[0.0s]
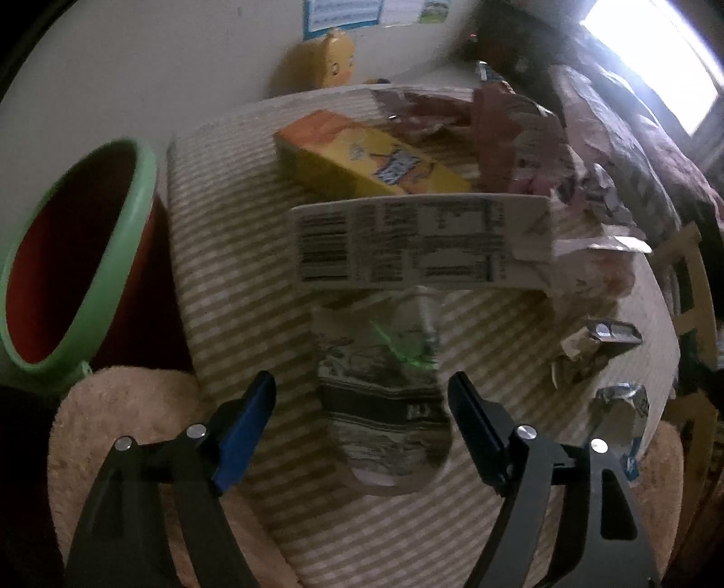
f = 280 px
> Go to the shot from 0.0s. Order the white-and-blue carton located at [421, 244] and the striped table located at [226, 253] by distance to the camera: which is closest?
The white-and-blue carton.
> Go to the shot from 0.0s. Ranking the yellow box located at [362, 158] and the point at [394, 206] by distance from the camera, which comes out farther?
The yellow box located at [362, 158].
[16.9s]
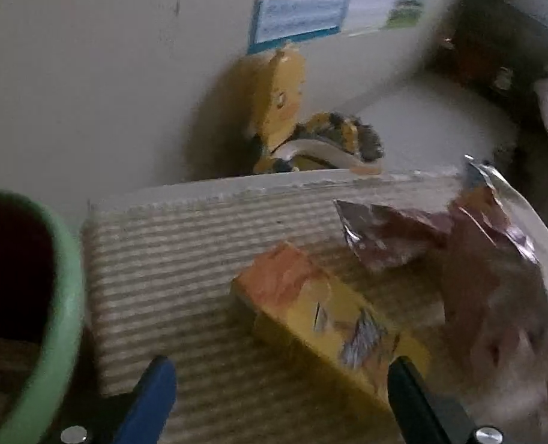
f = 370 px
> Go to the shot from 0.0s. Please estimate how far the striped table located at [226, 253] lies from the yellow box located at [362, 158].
4.2 inches.
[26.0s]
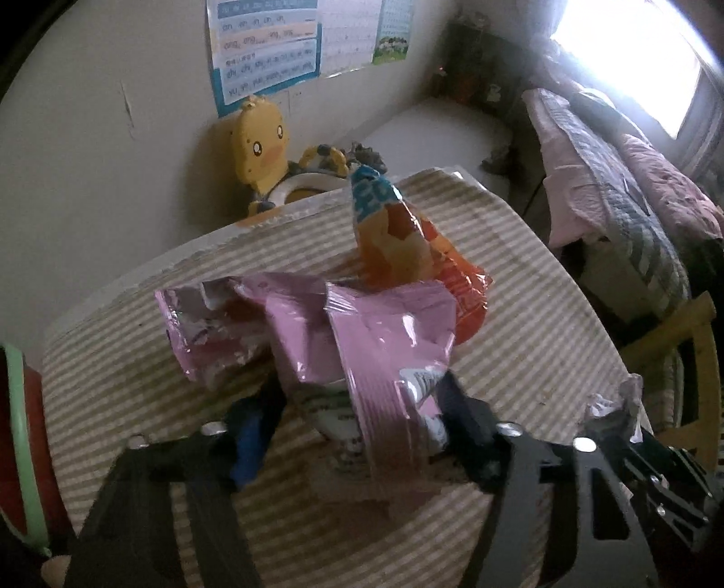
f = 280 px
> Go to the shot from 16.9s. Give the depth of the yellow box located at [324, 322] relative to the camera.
8.7 inches.
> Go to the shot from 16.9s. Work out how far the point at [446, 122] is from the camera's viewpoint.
63.8 inches.
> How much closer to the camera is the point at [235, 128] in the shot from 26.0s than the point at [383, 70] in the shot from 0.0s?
15.0 inches.
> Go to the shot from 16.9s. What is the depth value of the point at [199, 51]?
23.6 inches.
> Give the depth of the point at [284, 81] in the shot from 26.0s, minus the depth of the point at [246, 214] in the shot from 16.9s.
8.6 inches.
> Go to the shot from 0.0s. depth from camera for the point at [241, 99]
17.7 inches.
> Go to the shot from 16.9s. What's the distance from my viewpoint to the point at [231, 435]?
7.6 inches.
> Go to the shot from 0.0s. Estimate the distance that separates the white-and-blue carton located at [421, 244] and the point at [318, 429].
4.1 inches.
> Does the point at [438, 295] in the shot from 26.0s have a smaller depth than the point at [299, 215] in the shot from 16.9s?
Yes.
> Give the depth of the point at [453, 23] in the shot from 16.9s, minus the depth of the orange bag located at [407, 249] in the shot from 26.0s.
71.2 inches.
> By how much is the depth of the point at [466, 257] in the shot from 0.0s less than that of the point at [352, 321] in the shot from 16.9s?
4.9 inches.
